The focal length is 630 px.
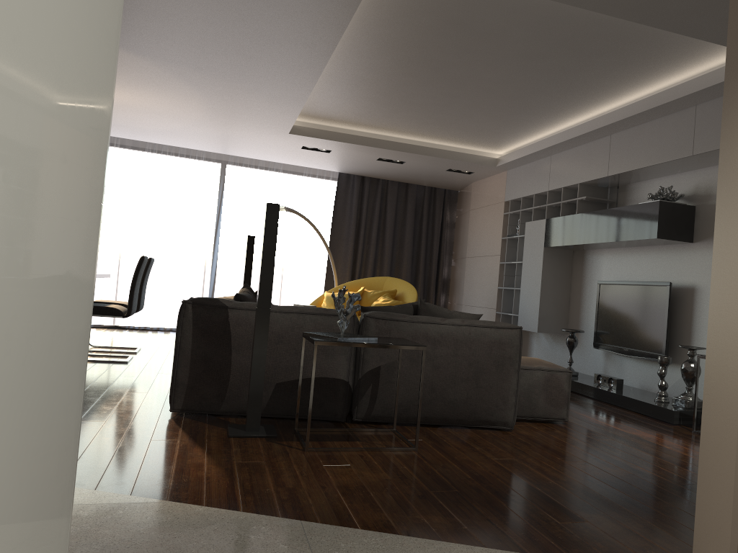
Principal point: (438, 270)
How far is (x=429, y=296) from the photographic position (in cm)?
1016

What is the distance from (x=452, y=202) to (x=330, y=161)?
2.43 meters

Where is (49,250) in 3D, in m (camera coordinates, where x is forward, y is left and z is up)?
(0.88, 0.54, 0.03)

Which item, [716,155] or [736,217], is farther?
[716,155]

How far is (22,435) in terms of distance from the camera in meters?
0.85

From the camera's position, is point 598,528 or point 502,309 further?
point 502,309

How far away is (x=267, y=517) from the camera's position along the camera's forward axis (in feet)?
7.44

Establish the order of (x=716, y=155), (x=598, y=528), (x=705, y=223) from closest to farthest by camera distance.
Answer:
1. (x=598, y=528)
2. (x=716, y=155)
3. (x=705, y=223)

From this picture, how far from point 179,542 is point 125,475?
2.50ft

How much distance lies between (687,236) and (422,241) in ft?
17.1

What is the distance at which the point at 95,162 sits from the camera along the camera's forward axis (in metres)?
1.03

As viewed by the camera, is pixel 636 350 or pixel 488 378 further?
pixel 636 350

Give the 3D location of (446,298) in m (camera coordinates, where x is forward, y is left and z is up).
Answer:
(10.33, -0.13, -0.46)

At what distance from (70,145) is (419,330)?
3136 mm

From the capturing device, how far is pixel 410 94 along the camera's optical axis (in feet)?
19.6

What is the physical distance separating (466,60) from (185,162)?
5.51 meters

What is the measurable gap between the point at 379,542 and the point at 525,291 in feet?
18.0

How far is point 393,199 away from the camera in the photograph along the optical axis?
982 cm

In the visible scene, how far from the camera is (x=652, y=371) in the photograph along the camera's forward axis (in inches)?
228

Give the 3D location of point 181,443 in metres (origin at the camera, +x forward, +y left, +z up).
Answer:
(3.15, 1.27, -0.86)

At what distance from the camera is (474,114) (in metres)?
6.43

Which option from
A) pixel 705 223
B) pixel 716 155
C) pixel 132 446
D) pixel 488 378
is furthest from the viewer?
pixel 705 223

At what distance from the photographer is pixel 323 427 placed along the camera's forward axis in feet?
12.3
